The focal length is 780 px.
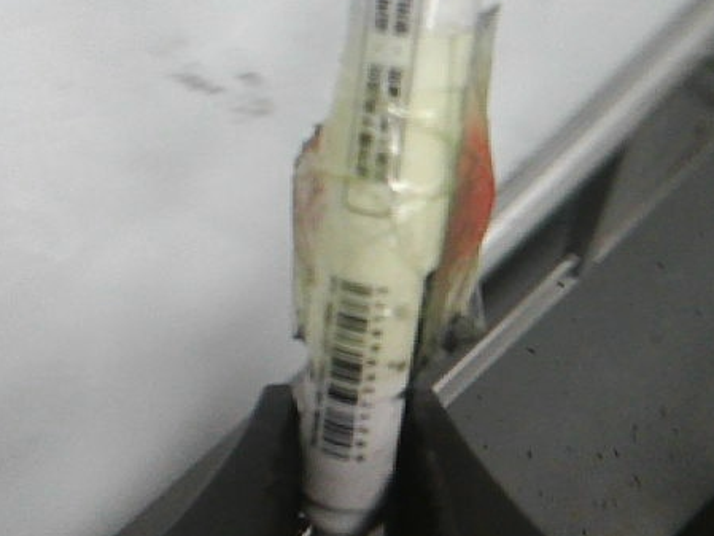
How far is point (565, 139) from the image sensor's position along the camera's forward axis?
23.7cm

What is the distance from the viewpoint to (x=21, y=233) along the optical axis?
17.3 cm

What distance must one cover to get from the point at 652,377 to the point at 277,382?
0.91 meters

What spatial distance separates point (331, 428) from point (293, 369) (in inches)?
5.26

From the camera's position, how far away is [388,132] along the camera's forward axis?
0.08 m

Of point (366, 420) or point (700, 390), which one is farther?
point (700, 390)

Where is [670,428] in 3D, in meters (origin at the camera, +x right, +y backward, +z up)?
(0.394, -1.010, -0.201)

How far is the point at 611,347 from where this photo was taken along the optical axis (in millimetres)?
1050

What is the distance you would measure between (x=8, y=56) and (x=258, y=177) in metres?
0.06

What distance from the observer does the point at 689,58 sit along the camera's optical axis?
24.2 centimetres

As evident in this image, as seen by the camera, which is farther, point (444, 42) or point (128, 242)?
point (128, 242)

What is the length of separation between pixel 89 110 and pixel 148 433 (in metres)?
0.09

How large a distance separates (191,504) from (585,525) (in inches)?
39.08

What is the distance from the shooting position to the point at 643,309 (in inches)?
41.85

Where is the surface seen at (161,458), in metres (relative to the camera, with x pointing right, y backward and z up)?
(-0.053, -0.218, -0.052)

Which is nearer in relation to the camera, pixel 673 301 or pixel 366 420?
pixel 366 420

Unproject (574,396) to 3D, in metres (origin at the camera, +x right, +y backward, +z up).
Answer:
(0.283, -1.036, -0.166)

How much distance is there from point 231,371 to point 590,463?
88.3cm

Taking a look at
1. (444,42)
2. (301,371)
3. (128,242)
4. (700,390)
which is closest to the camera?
(444,42)

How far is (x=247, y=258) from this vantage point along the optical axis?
0.668 feet

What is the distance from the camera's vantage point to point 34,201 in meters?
0.17

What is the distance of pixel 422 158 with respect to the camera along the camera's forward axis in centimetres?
8.3

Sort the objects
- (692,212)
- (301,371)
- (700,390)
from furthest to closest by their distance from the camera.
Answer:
(692,212)
(700,390)
(301,371)
